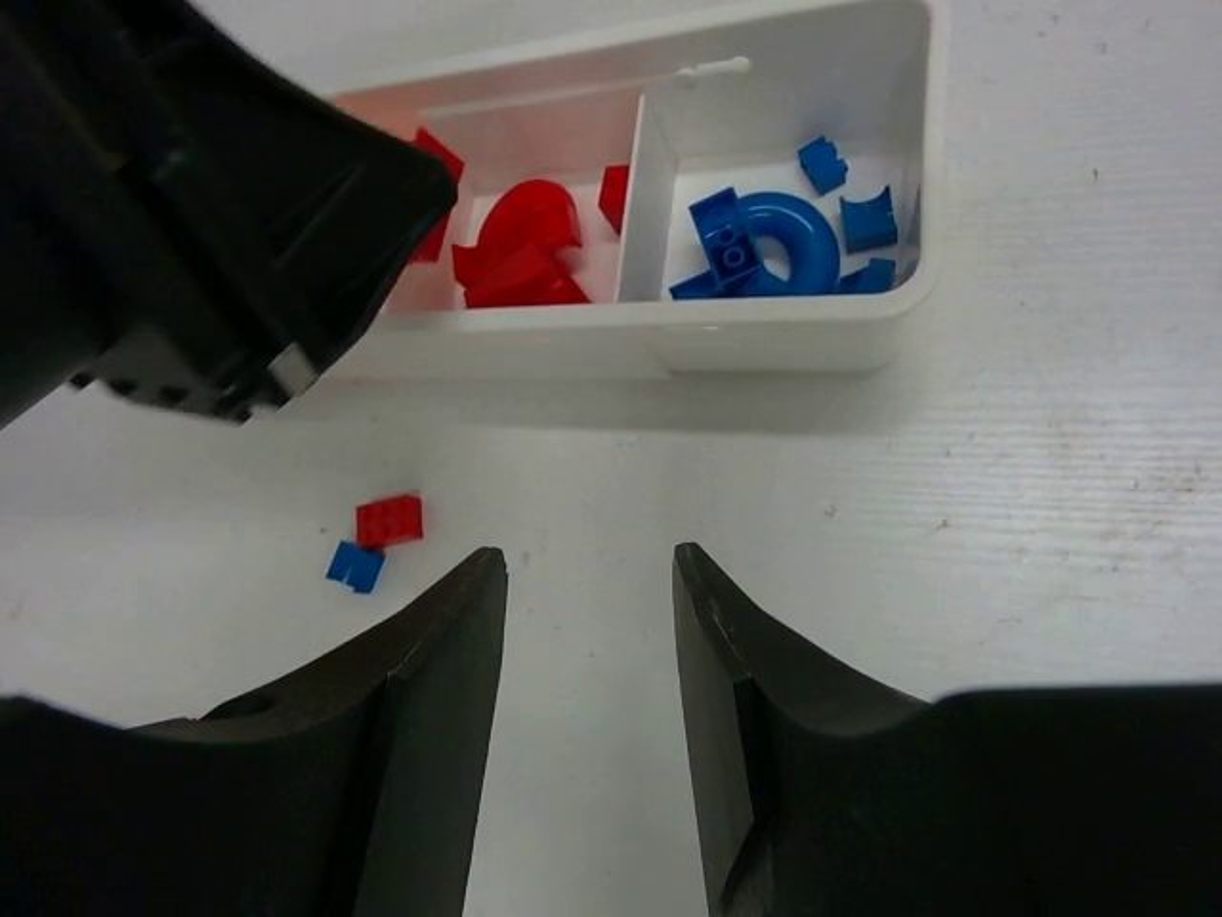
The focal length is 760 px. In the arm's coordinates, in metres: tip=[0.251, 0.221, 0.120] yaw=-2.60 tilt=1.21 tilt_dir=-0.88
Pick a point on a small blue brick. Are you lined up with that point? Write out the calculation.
Small blue brick: pixel (821, 161)
Spot straight below the gripper: (718, 614)
Gap right in the image ~ 0.048 m
Gap up in the image ~ 0.142 m
Image right, in the arm's axes = (cos(yaw), sin(yaw)) = (cos(-2.60), sin(-2.60)) = (-0.857, -0.516)
Image up, in the arm's axes = (-sin(yaw), cos(yaw)) = (0.516, -0.857)
Move = gap right * image right + gap up * image up = 0.048 * (-0.857, -0.516) + 0.142 * (0.516, -0.857) = (0.032, -0.146) m
Target = tip + move = (0.251, 0.221) + (0.032, -0.146) = (0.283, 0.075) m
Length of the move = sqrt(0.032**2 + (-0.146)**2) = 0.149 m
Lined up (within 0.02 m)? 0.149 >= 0.02, so no
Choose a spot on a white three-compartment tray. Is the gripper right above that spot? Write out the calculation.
White three-compartment tray: pixel (707, 100)
Spot straight below the gripper: (718, 614)
Gap right in the image ~ 0.016 m
Gap up in the image ~ 0.157 m
Image right, in the arm's axes = (cos(yaw), sin(yaw)) = (cos(-2.60), sin(-2.60)) = (-0.857, -0.516)
Image up, in the arm's axes = (-sin(yaw), cos(yaw)) = (0.516, -0.857)
Move = gap right * image right + gap up * image up = 0.016 * (-0.857, -0.516) + 0.157 * (0.516, -0.857) = (0.067, -0.143) m
Target = tip + move = (0.251, 0.221) + (0.067, -0.143) = (0.318, 0.078) m
Length of the move = sqrt(0.067**2 + (-0.143)**2) = 0.158 m
Lined up (within 0.02 m)? 0.158 >= 0.02, so no
